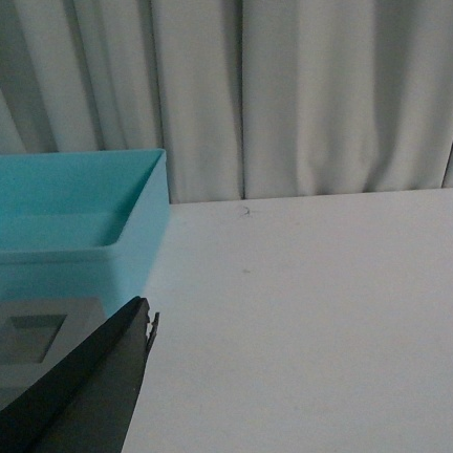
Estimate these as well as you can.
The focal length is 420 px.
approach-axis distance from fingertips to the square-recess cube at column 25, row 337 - 6.7 in.
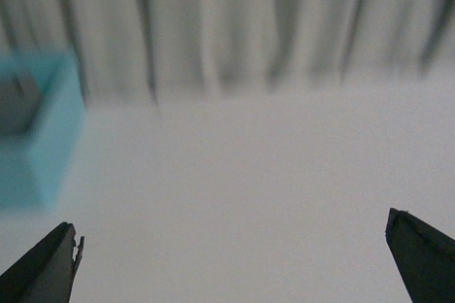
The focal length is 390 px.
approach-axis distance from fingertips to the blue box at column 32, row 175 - 10.4 in.
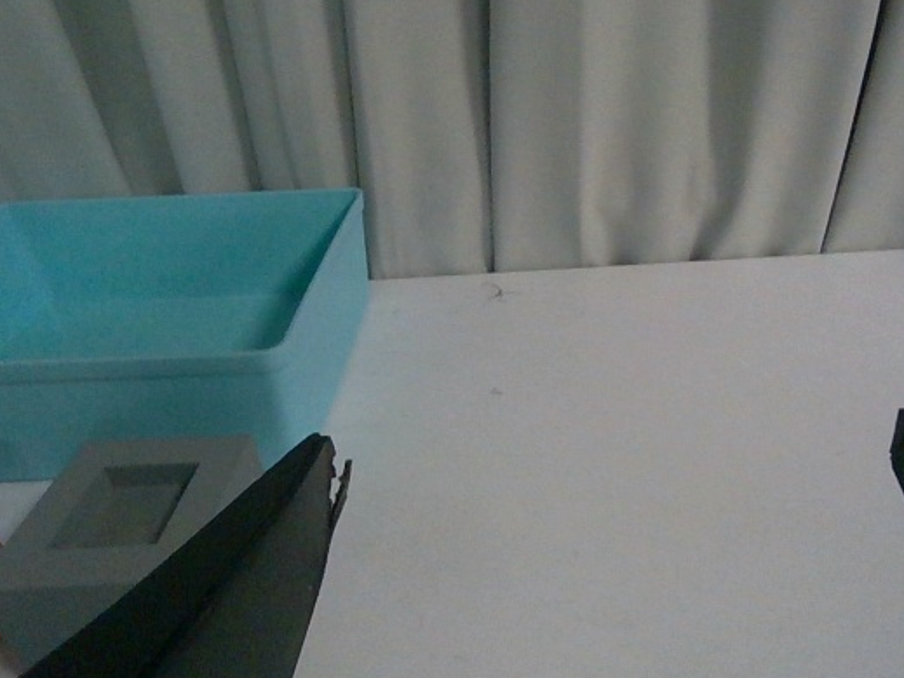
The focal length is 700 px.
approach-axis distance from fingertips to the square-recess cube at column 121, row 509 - 6.6 in.
